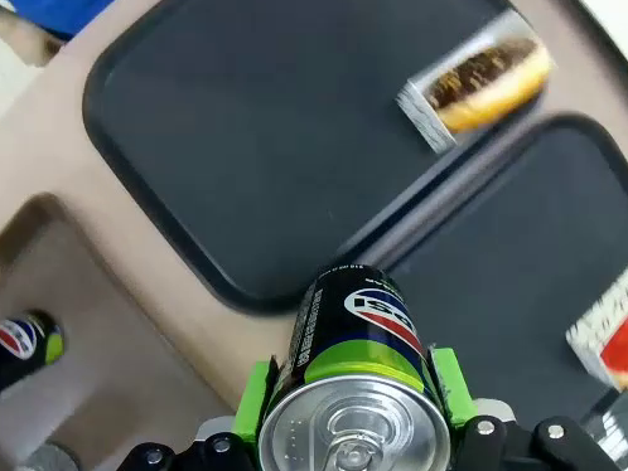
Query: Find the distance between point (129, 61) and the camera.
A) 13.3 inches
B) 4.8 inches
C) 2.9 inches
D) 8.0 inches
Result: A
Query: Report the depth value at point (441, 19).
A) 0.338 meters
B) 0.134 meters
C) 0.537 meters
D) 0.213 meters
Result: A
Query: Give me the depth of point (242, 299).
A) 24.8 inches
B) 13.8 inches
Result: B
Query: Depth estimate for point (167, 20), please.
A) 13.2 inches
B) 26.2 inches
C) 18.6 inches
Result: A
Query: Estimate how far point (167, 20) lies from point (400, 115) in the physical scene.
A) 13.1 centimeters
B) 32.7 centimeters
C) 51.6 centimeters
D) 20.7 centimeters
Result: D
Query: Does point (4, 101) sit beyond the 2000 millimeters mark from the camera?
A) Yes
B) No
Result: B
